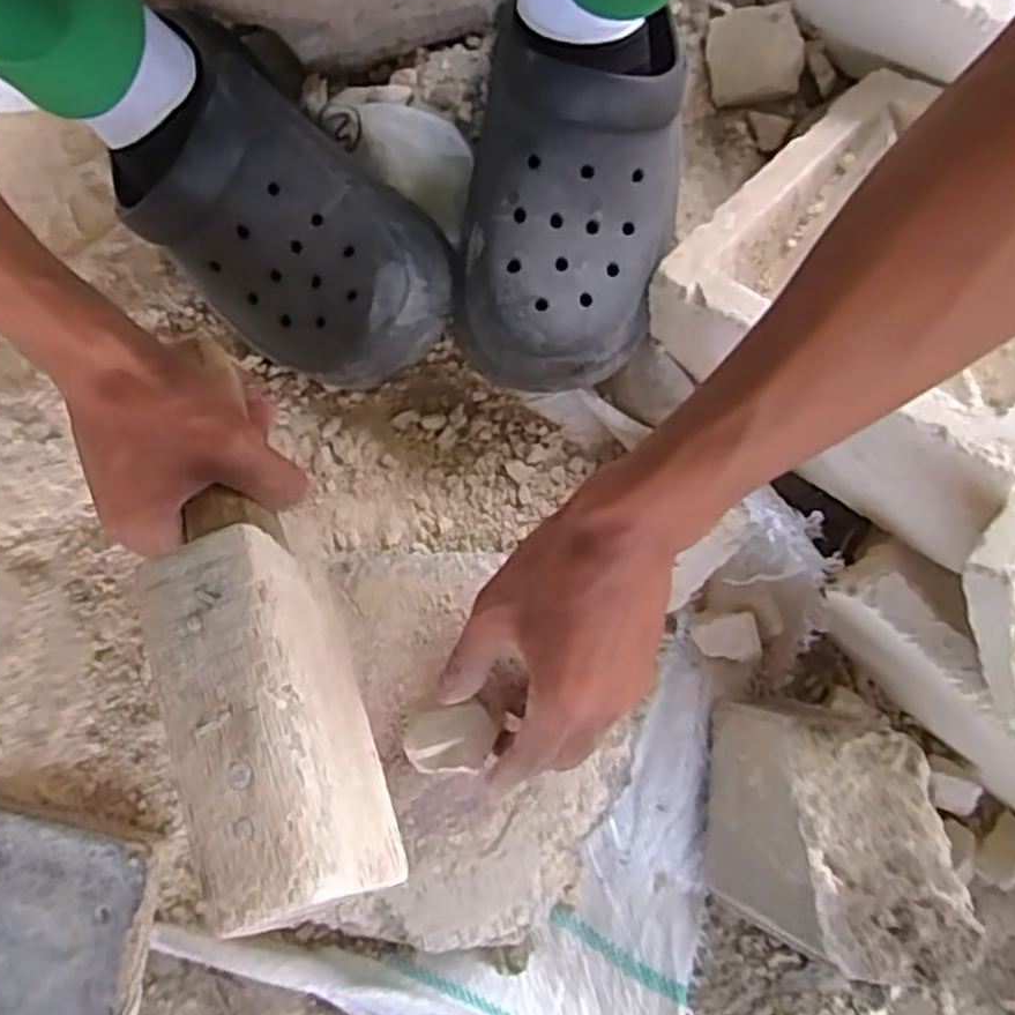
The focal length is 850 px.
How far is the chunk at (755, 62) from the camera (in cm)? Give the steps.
Edges: (753, 6), (753, 105)
Physical span ≈ 6.1 cm
Span in the image = 105 - 6 = 99 px
Depth = focal length · physical span / span in the image = 850 · 6.1 / 99 = 52.4 cm
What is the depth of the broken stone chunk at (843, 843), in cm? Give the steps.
Edges: (847, 713), (847, 978)
Physical span ≈ 13.7 cm
Span in the image = 978 - 713 = 265 px
Depth = focal length · physical span / span in the image = 850 · 13.7 / 265 = 43.9 cm
